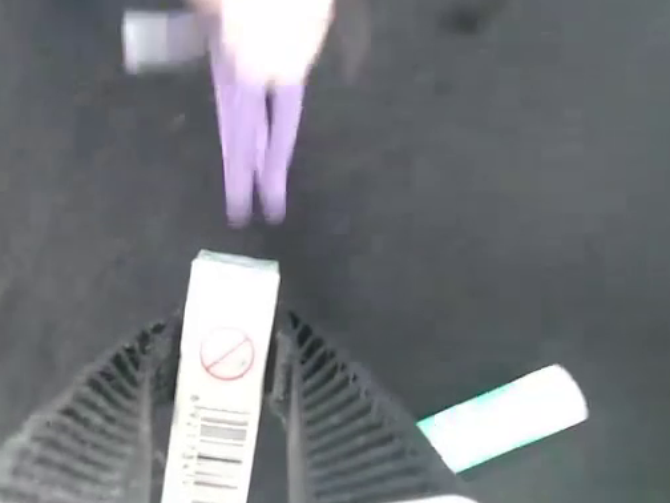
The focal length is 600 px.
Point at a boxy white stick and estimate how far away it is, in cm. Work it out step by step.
Pixel: (218, 402)
Edges: (173, 409), (258, 421)
Span in pixels = √((258 - 173)² + (421 - 409)²) = 86 px
True span ≈ 1.9 cm
Depth = focal length · true span / span in pixels = 600 · 1.9 / 86 = 13.3 cm
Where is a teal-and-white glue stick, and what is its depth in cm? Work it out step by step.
Pixel: (505, 417)
Edges: (492, 390), (517, 448)
Span in pixels = √((517 - 492)² + (448 - 390)²) = 63 px
True span ≈ 2.1 cm
Depth = focal length · true span / span in pixels = 600 · 2.1 / 63 = 20.0 cm
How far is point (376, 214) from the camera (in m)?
0.210
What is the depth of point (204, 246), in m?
0.214
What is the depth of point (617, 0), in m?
0.200
